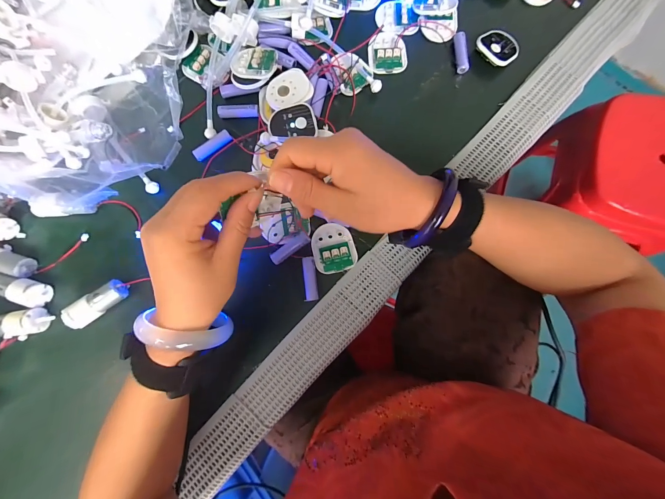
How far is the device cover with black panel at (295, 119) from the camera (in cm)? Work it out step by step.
Edges: (267, 126), (317, 126)
Physical size ≈ 6.2 cm
Size in pixels = 317 - 267 = 50 px
Focal length ≈ 290 px
Distance from the camera = focal length · physical size / size in pixels = 290 · 6.2 / 50 = 36.0 cm
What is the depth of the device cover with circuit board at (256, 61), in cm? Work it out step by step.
Edges: (230, 63), (277, 63)
Physical size ≈ 5.8 cm
Size in pixels = 277 - 230 = 47 px
Distance from the camera = focal length · physical size / size in pixels = 290 · 5.8 / 47 = 35.8 cm
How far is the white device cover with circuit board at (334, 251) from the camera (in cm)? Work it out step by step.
Edges: (333, 222), (333, 273)
Physical size ≈ 6.0 cm
Size in pixels = 273 - 222 = 51 px
Distance from the camera = focal length · physical size / size in pixels = 290 · 6.0 / 51 = 34.1 cm
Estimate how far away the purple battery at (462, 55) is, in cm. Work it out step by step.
Edges: (458, 31), (463, 74)
Physical size ≈ 5.6 cm
Size in pixels = √((463 - 458)² + (74 - 31)²) = 43 px
Distance from the camera = focal length · physical size / size in pixels = 290 · 5.6 / 43 = 37.8 cm
